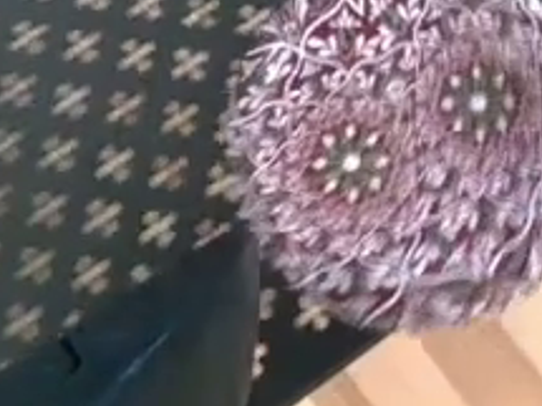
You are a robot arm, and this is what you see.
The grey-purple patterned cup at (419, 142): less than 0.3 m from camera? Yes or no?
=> yes
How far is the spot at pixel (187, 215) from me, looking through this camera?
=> 0.170 m
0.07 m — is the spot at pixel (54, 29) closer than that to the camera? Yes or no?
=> no
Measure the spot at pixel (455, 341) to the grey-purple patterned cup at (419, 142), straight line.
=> 0.185 m
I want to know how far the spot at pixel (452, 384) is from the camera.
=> 0.297 m
